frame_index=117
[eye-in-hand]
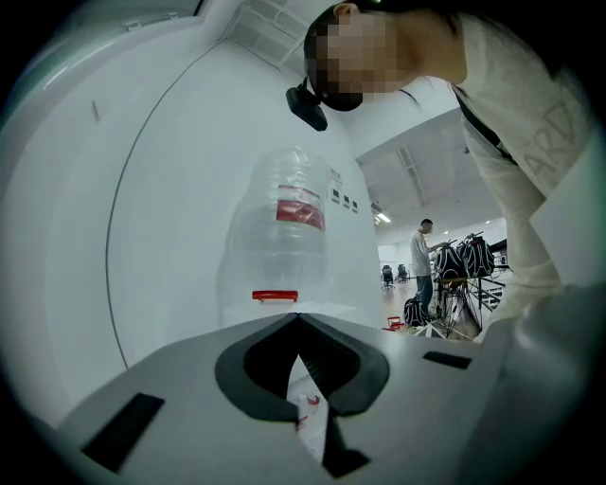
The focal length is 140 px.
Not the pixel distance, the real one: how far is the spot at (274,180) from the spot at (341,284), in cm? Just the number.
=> 68.5
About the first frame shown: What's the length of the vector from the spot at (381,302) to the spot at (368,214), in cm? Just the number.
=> 89.1
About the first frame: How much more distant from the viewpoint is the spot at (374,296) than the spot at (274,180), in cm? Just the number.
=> 75.4
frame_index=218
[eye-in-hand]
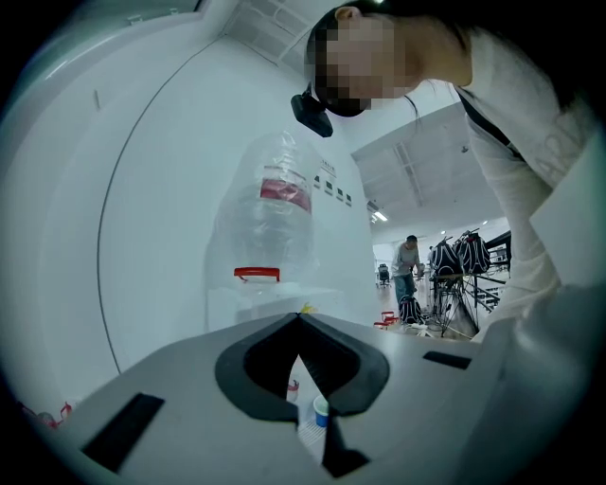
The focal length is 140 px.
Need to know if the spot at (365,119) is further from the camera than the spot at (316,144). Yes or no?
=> yes
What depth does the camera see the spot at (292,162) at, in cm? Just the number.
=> 41.8
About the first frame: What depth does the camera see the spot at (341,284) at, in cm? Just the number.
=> 82.1
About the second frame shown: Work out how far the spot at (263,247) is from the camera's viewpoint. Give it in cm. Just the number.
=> 34.8
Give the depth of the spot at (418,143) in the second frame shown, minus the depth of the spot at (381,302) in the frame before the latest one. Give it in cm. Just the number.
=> 101.4
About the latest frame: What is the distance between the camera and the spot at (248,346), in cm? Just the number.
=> 6.0
